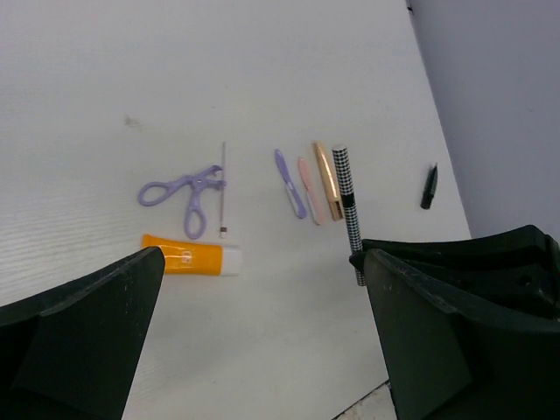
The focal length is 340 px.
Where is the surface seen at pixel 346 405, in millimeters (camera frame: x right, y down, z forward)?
(99, 272, 485)

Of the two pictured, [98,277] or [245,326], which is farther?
[245,326]

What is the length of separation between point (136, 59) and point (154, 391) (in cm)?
37.9

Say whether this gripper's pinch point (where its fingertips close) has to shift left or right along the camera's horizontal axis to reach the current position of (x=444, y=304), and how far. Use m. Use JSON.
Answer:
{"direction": "right", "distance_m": 0.047}

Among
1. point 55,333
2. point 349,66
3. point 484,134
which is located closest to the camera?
point 55,333

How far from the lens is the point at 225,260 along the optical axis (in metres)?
0.405

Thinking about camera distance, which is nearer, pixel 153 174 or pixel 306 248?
pixel 153 174

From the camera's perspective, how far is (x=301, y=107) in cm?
52.6

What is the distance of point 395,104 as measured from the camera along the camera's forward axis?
2.134 feet

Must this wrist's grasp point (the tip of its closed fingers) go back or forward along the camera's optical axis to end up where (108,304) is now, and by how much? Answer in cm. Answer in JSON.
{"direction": "back", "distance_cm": 4.7}

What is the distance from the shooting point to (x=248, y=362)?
16.48 inches

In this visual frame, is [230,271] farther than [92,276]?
Yes

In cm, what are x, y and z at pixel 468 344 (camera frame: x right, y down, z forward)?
(4.0, 2.7, 7.0)

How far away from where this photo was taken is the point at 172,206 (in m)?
0.400

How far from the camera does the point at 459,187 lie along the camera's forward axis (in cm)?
76.9

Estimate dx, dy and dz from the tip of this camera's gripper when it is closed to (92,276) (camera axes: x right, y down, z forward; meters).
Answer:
(-0.053, 0.002, -0.042)

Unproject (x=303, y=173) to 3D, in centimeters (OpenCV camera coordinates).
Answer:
(3.9, -6.1, 50.5)

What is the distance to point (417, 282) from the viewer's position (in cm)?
10.2

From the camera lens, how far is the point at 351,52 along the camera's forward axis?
1.996ft

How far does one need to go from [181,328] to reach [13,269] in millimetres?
172

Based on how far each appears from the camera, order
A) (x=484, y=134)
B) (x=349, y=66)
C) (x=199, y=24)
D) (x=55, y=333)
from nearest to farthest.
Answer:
(x=55, y=333)
(x=199, y=24)
(x=349, y=66)
(x=484, y=134)

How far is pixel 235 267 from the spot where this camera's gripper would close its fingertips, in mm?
272

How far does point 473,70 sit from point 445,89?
0.066 metres

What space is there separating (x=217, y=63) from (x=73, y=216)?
0.269 metres

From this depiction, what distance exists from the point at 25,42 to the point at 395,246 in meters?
0.411

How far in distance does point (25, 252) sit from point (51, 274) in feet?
0.099

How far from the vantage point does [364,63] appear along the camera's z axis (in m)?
0.623
